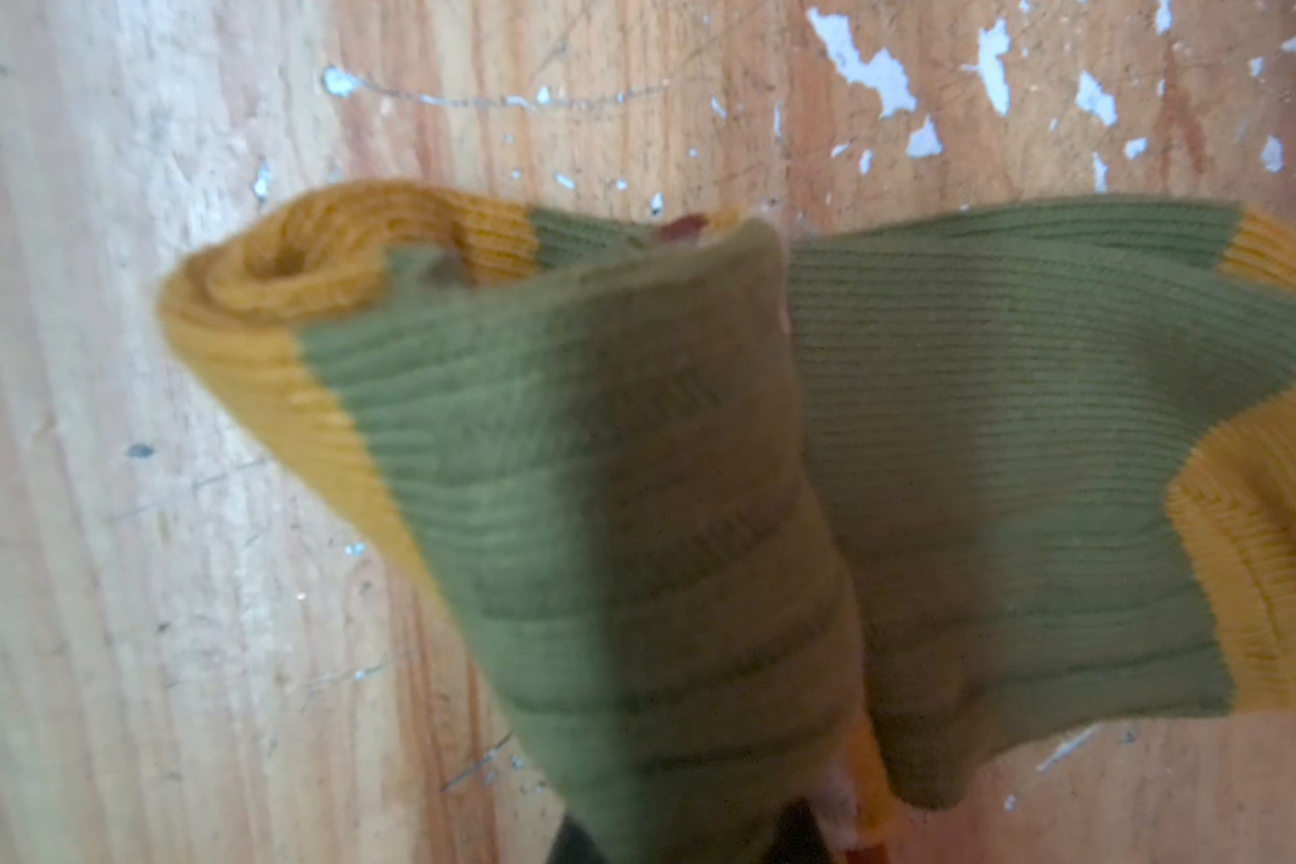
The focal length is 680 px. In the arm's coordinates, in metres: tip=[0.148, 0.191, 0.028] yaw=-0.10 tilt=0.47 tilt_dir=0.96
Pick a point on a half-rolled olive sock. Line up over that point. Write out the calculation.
Half-rolled olive sock: at (999, 461)
Spot straight below the gripper: (654, 691)
Error right in the image ~ 0.056 m
Error up in the image ~ 0.034 m
Image right, in the arm's axes = (cos(yaw), sin(yaw)) = (cos(-0.10), sin(-0.10)) = (0.995, -0.100)
Image up, in the arm's axes = (-sin(yaw), cos(yaw)) = (0.100, 0.995)
Move = error right * image right + error up * image up = 0.056 * (0.995, -0.100) + 0.034 * (0.100, 0.995) = (0.059, 0.028) m
New position = tip + move = (0.148, 0.191) + (0.059, 0.028) = (0.207, 0.219) m
Length of the move = sqrt(0.059**2 + 0.028**2) = 0.065 m
Lined up before the move (within 0.02 m)? 0.065 >= 0.02, so no
